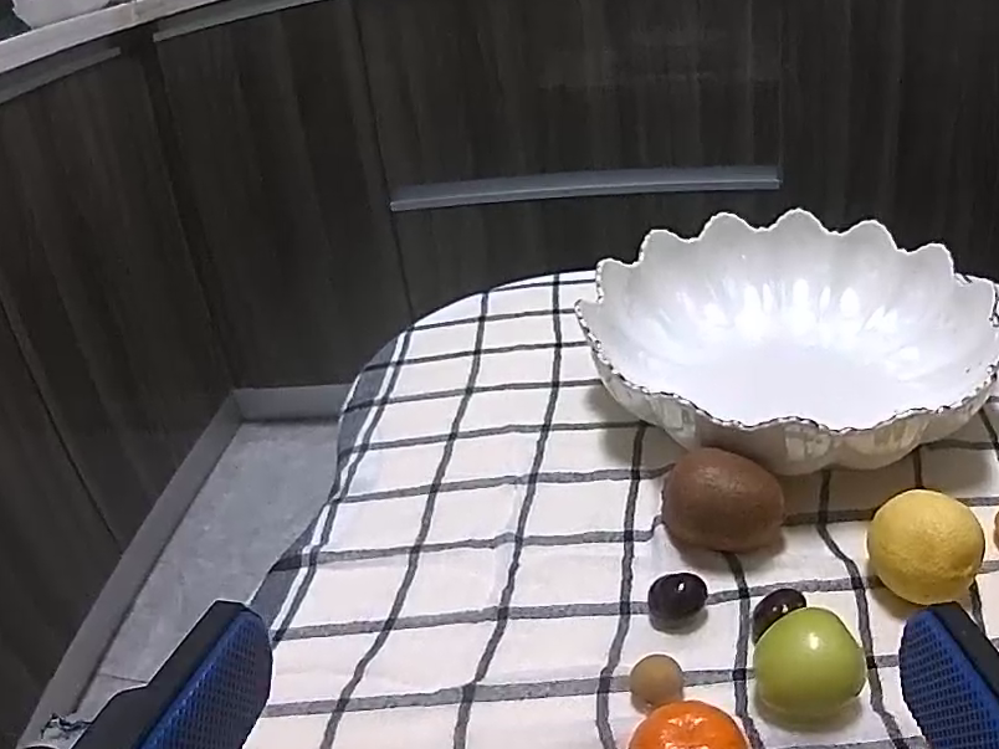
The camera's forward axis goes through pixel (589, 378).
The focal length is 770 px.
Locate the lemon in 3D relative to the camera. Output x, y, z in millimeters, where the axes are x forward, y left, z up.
(321, -158, -72)

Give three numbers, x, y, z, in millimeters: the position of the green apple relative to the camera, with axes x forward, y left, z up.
(283, -88, -107)

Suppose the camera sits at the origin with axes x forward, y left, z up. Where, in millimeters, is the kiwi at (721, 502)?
(371, -67, -55)

